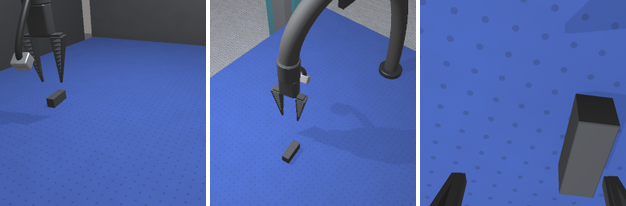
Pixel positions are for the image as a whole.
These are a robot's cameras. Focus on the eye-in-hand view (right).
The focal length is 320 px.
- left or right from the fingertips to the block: Right
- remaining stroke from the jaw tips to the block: 6.8 centimetres
